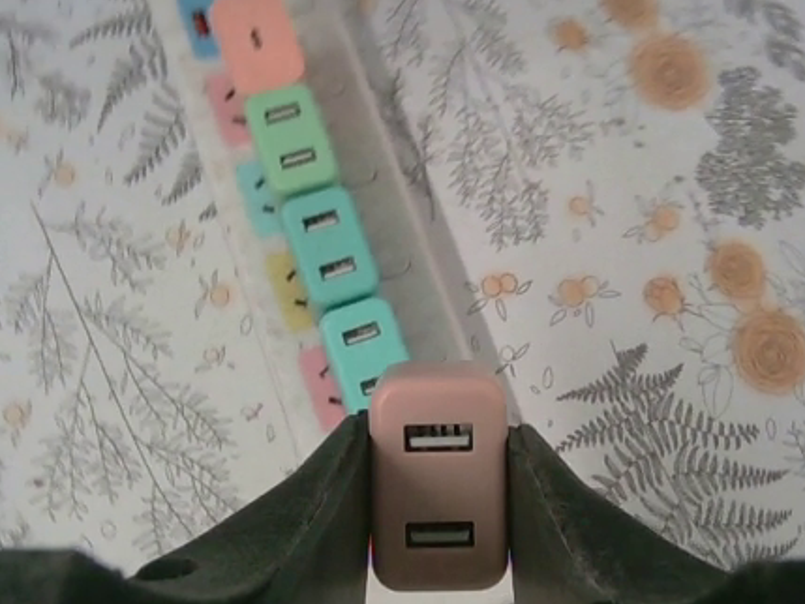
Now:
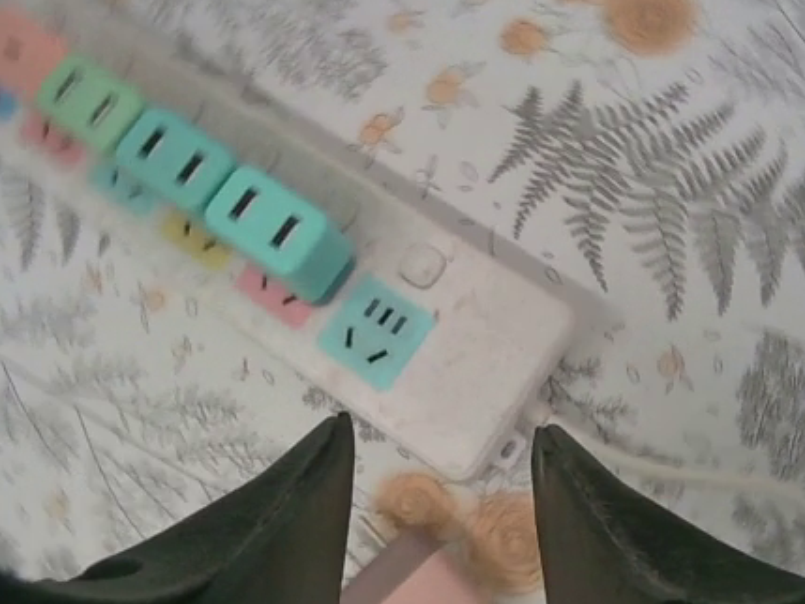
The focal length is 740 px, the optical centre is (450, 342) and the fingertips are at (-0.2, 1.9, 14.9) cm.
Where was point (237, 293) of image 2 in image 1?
[295, 364]
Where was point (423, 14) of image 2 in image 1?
[601, 214]
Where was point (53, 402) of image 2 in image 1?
[74, 318]
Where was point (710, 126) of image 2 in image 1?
[755, 478]
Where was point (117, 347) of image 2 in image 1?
[160, 311]
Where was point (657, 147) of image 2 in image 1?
[704, 465]
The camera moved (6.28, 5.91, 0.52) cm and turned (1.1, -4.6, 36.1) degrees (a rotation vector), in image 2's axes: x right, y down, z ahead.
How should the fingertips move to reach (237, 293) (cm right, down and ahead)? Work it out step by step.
Match in image 1: (295, 364)
Lens distortion: small
Corrected for the turn = (295, 364) rotated by (-1.1, 4.6, -36.1) degrees = (398, 445)
Shift in x = 398 - 237 = 161 px
Pixels from centre = 398 - 450 = -52 px
Depth = (focal length * move right - pixels from centre * move ahead) / shift = (740 * 6.28 - (-52) * 0.52) / 161 = (4647.2 - (-27.04)) / 161 = 4674.24 / 161 = 29.0 cm
Right of the camera = (x - centre x) * depth / focal length = (237 - 450) * 29.0 / 740 = -8.3 cm
Down from the camera = (y - centre y) * depth / focal length = (293 - 342) * 29.0 / 740 = -1.9 cm
Offset = (right, down, depth) - fingertips = (-8.3, -1.9, 29.0) - (-0.2, 1.9, 14.9) = (-8.1, -3.8, 14.1) cm
If I closed now, would that point be between the fingertips? no
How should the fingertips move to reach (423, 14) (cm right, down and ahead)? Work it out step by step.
Match in image 1: (601, 214)
Lens distortion: small
Corrected for the turn = (601, 214) rotated by (-1.1, 4.6, -36.1) degrees = (557, 143)
Shift in x = 557 - 423 = 134 px
Pixels from centre = 557 - 450 = 107 px
Depth = (focal length * move right - pixels from centre * move ahead) / shift = (740 * 6.28 - 107 * 0.52) / 134 = (4647.2 - 55.64) / 134 = 4591.56 / 134 = 34.3 cm
Right of the camera = (x - centre x) * depth / focal length = (423 - 450) * 34.3 / 740 = -1.3 cm
Down from the camera = (y - centre y) * depth / focal length = (14 - 342) * 34.3 / 740 = -15.2 cm
Offset = (right, down, depth) - fingertips = (-1.3, -15.2, 34.3) - (-0.2, 1.9, 14.9) = (-1.1, -17.1, 19.4) cm
If I closed now, would that point be between the fingertips? no
